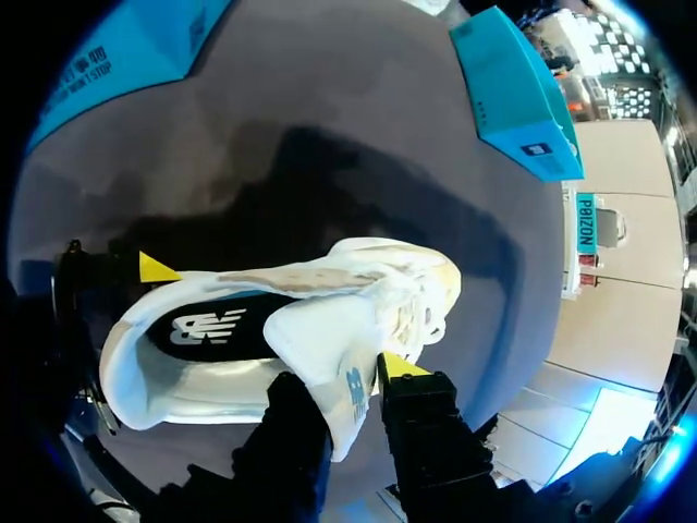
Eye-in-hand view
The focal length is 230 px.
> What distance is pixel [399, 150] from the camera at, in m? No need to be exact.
0.23
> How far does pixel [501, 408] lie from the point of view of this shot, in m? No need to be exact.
0.48
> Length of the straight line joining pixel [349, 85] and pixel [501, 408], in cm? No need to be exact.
78
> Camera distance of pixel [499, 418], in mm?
1805
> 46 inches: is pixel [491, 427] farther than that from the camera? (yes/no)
yes
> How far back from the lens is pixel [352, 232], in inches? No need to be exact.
8
